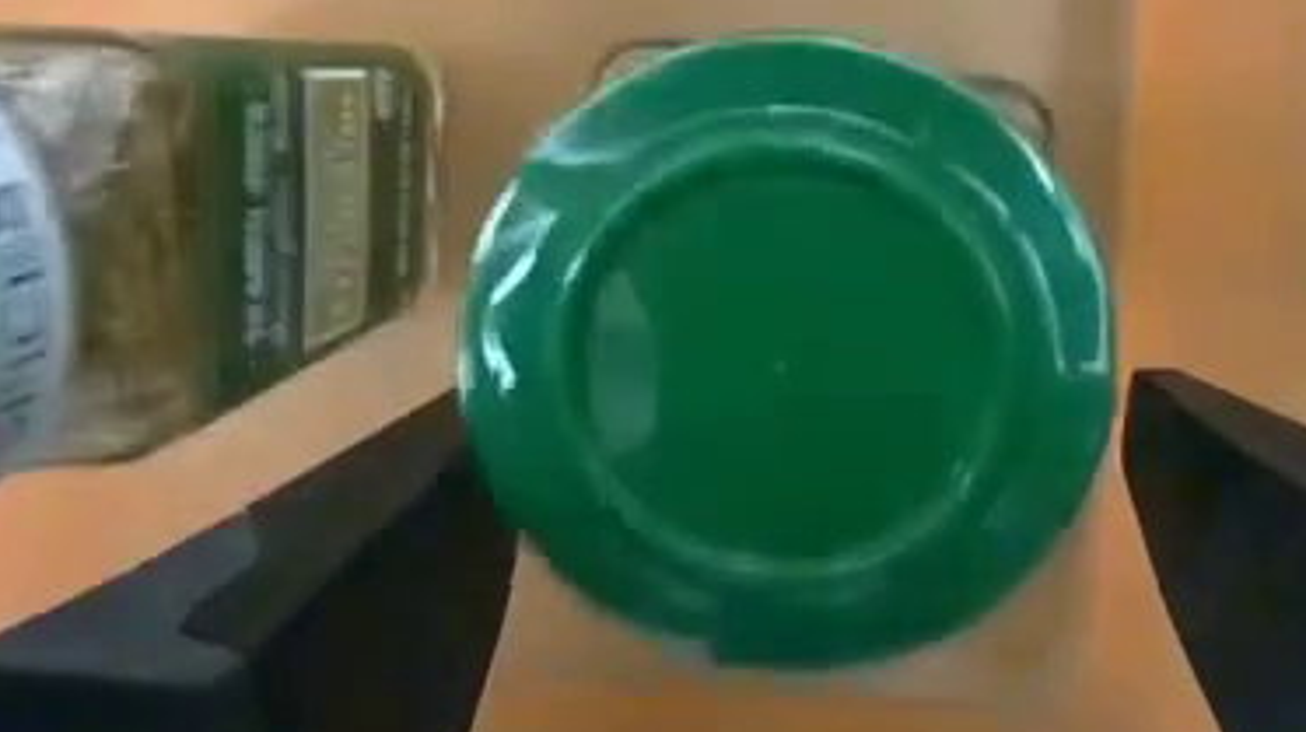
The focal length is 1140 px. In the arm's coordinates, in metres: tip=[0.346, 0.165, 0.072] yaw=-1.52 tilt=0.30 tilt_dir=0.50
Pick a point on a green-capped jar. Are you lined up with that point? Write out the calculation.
Green-capped jar: at (789, 390)
Spot straight below the gripper: (832, 415)
Error right in the picture ≈ 0.000 m
Error up in the picture ≈ 0.011 m
Picture right, in the arm's axes = (cos(yaw), sin(yaw)) = (cos(-1.52), sin(-1.52)) = (0.051, -0.999)
Picture up, in the arm's axes = (-sin(yaw), cos(yaw)) = (0.999, 0.051)
Move = error right × picture right + error up × picture up = 0.000 × (0.051, -0.999) + 0.011 × (0.999, 0.051) = (0.011, 0.001) m
New position = tip + move = (0.346, 0.165) + (0.011, 0.001) = (0.357, 0.166) m
Length of the move = √(0.011² + 0.001²) = 0.011 m
Lined up (within 0.02 m)? 0.011 < 0.02, so yes
